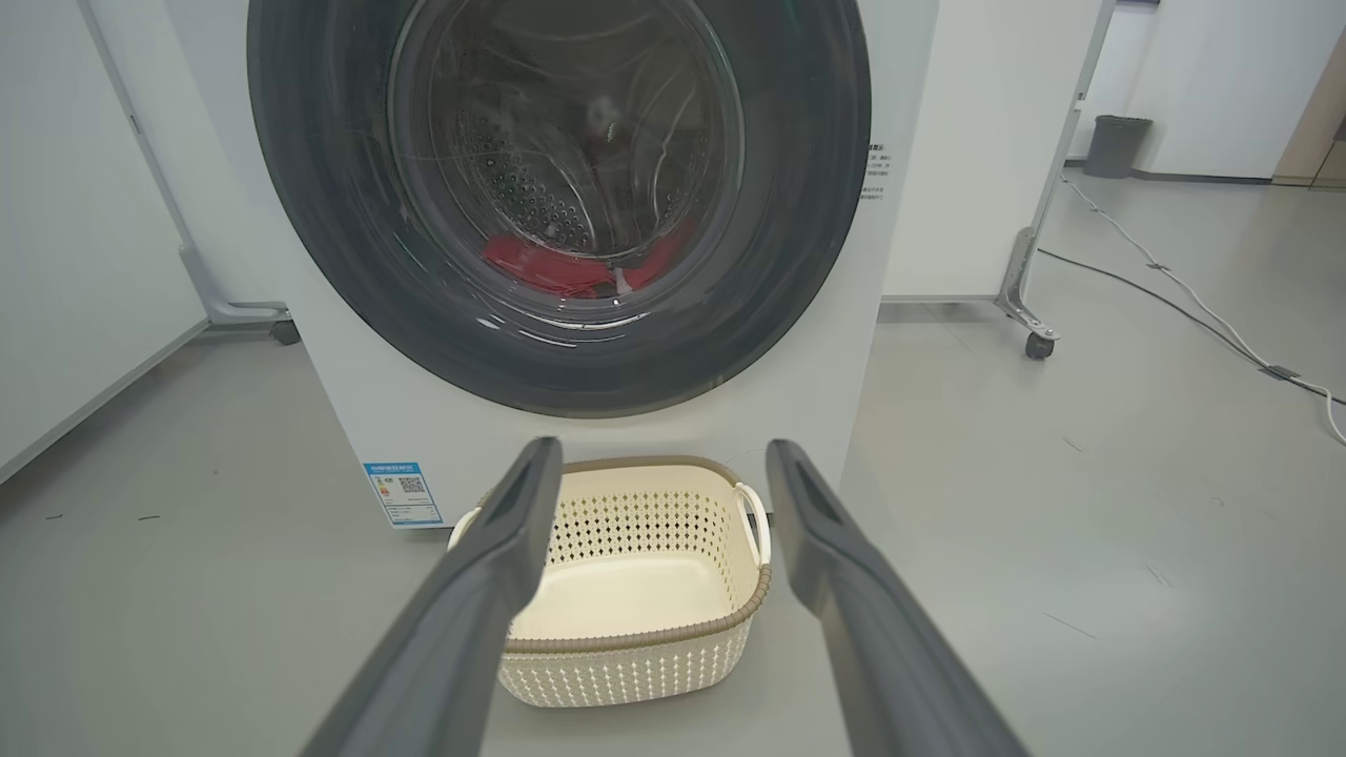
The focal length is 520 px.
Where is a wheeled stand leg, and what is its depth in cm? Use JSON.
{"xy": [1044, 338], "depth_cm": 103.7}
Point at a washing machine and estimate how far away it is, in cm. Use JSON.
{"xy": [572, 185], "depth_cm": 52.9}
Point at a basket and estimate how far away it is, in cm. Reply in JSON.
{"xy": [637, 637], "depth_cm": 40.1}
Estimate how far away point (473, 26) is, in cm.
41.6
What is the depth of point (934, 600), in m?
0.590
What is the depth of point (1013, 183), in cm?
101.1
